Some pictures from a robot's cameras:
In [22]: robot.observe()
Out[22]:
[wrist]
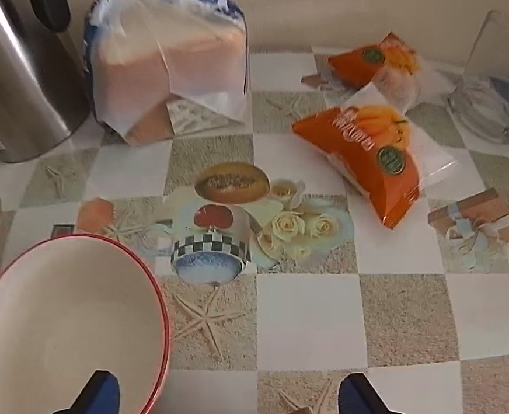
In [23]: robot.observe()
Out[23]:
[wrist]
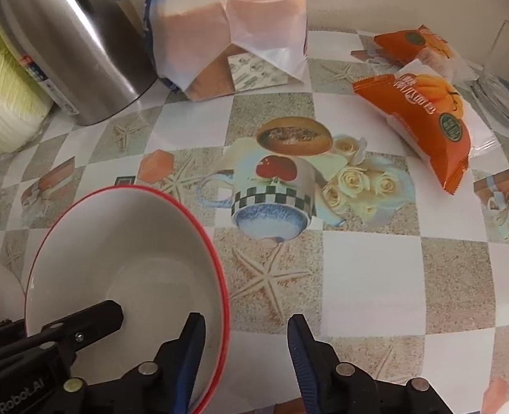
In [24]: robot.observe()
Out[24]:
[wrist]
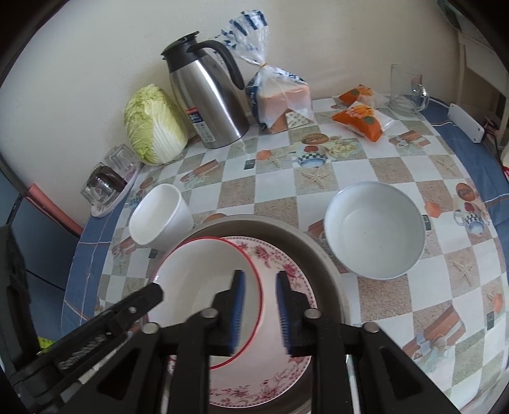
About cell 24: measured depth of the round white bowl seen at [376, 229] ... 0.203 metres
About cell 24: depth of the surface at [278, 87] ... 0.294 metres
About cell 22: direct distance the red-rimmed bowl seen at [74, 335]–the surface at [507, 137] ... 0.408 metres
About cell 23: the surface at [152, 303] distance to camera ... 0.138 metres
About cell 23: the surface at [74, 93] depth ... 0.191 metres
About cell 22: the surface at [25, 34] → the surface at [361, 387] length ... 0.314 metres
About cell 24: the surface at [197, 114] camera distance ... 0.348 metres
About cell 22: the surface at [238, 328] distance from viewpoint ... 0.203 metres
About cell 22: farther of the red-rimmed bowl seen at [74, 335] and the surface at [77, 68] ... the surface at [77, 68]
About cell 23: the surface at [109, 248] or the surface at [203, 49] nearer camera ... the surface at [109, 248]
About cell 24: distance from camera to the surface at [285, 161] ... 0.328 metres
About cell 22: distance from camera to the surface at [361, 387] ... 0.093 metres
